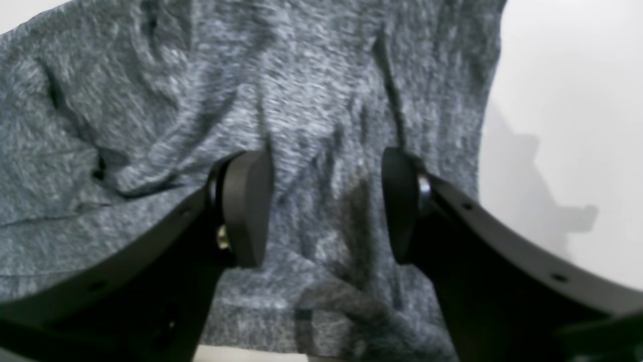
estimated depth of the surface at (609,111) = 0.124 meters
more remote of the surface at (274,164) and the surface at (268,346) = the surface at (268,346)
measured distance the surface at (473,150) to the surface at (527,115) = 0.035 meters
viewer distance to the surface at (527,115) = 0.127 meters
lens-to-surface at (461,128) distance = 0.116 meters
